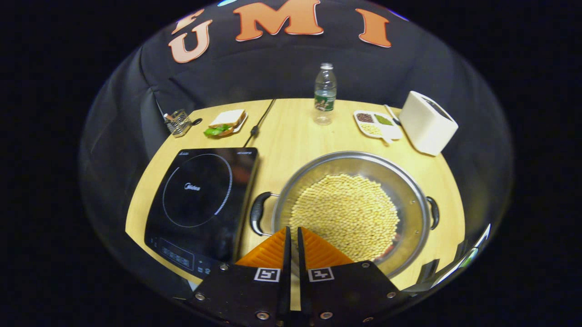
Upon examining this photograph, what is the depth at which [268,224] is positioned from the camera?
0.257m

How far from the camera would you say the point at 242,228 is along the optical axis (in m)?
0.253

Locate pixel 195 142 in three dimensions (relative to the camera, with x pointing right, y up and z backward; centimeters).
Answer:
(-34.8, 9.9, -43.7)

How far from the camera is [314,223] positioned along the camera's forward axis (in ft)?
0.781

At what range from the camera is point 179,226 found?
200mm

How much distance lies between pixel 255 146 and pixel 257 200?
22.2 cm

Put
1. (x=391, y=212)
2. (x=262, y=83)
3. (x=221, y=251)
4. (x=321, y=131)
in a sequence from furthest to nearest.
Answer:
(x=262, y=83) → (x=321, y=131) → (x=391, y=212) → (x=221, y=251)

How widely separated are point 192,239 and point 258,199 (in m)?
0.162

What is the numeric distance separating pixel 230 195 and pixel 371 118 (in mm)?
504

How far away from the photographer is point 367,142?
1.247 ft

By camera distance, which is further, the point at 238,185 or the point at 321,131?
the point at 321,131

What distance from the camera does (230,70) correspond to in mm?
491

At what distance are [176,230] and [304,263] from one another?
0.905ft

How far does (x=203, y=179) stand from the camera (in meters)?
0.269

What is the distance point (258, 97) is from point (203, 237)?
68.1cm

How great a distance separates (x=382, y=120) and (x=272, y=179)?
449mm

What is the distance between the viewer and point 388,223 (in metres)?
0.217

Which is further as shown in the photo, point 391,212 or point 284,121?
point 284,121

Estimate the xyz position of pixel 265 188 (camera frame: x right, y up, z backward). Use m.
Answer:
(-0.056, -0.052, -0.310)

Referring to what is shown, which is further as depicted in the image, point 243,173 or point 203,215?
point 243,173

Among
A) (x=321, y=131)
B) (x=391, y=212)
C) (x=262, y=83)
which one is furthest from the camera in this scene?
(x=262, y=83)

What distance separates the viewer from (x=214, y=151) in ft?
1.044

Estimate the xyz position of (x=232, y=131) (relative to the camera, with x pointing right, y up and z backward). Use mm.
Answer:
(-189, 128, -428)
